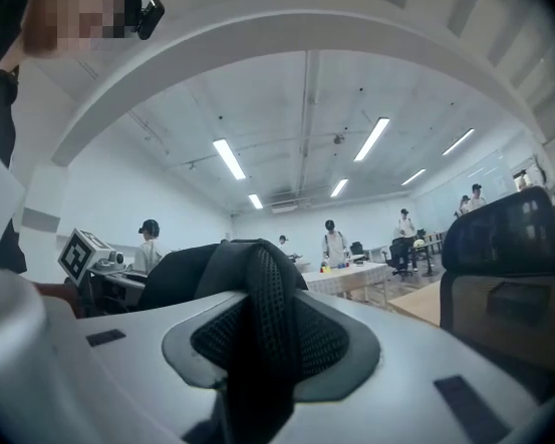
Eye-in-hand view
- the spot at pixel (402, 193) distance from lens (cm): 545.1
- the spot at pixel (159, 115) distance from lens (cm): 171.2
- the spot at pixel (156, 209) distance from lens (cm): 229.3
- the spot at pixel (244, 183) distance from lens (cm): 445.6
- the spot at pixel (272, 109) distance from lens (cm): 221.9
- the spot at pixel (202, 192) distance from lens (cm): 399.8
